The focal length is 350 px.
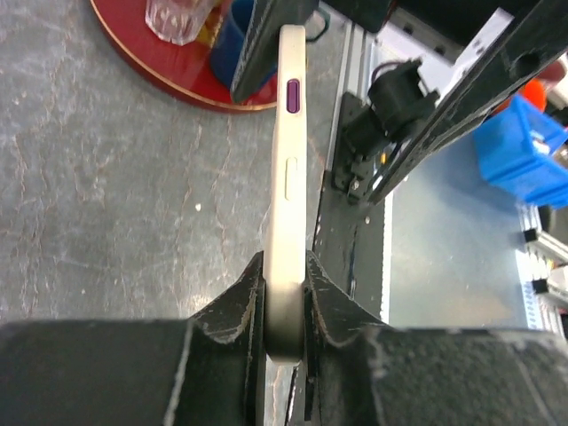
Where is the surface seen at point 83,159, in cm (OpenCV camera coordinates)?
(-20.0, -5.4, 33.7)

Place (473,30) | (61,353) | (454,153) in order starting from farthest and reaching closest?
(454,153) → (473,30) → (61,353)

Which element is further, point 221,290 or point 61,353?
point 221,290

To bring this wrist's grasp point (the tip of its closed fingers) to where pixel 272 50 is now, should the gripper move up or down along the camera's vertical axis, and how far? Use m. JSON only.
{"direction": "up", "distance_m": 0.100}

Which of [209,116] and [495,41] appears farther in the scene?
[209,116]

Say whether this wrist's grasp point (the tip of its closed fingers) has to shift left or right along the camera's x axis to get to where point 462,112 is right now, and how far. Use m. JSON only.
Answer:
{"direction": "right", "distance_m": 0.073}

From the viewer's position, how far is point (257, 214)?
41.7 cm

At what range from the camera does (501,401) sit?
0.098 feet

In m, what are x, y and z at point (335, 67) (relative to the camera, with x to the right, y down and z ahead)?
(0.082, -0.260, 0.611)

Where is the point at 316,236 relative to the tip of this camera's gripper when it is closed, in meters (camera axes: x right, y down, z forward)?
(0.037, 0.010, 0.300)

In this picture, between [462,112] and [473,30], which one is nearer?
[462,112]

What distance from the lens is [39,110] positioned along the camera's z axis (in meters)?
0.331

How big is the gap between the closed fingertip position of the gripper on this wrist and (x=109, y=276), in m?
0.231

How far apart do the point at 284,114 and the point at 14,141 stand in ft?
0.996

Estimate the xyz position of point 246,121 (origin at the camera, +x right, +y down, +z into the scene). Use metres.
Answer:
(-0.057, -0.123, 0.460)

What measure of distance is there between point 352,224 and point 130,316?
302mm

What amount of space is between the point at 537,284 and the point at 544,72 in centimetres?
46.9

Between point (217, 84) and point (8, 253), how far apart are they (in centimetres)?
29.7

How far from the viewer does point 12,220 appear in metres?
0.289

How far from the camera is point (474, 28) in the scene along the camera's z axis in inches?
6.71

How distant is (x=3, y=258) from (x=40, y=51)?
0.716ft

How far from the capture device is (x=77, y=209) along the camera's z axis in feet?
1.042

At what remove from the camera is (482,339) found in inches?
1.31

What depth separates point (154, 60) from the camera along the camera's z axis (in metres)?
0.417

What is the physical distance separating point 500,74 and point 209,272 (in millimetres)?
304

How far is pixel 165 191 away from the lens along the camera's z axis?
36.8cm

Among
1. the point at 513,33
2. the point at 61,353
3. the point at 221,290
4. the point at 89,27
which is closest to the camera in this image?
the point at 61,353
